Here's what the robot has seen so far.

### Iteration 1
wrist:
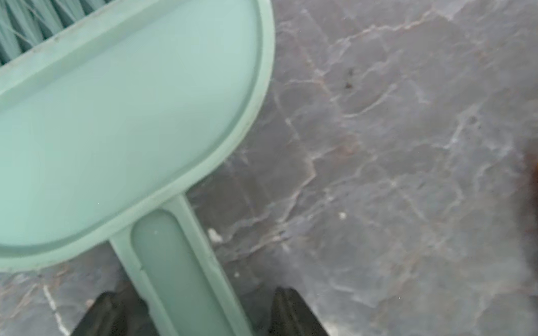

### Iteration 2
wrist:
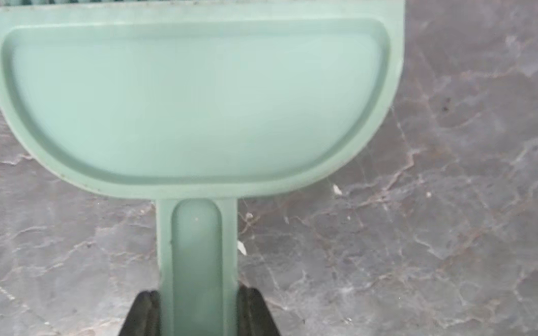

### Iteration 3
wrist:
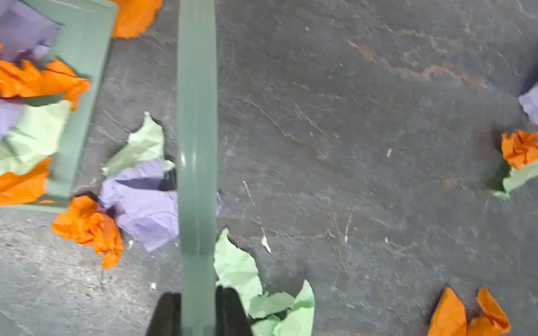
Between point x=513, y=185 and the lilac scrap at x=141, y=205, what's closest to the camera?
The lilac scrap at x=141, y=205.

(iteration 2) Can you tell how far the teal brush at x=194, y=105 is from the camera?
The teal brush at x=194, y=105 sits about 3.7 inches away.

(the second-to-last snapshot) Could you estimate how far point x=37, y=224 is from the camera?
Depth: 5.9 inches.

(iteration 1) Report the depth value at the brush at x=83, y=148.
Somewhere near 3.4 inches.

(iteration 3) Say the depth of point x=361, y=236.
Estimated at 14.6 inches.

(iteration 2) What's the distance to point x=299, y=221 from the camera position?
Roughly 6.4 inches from the viewpoint.

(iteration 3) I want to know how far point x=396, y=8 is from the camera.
Roughly 13.6 inches from the viewpoint.

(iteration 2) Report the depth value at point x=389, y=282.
Somewhere near 6.5 inches.

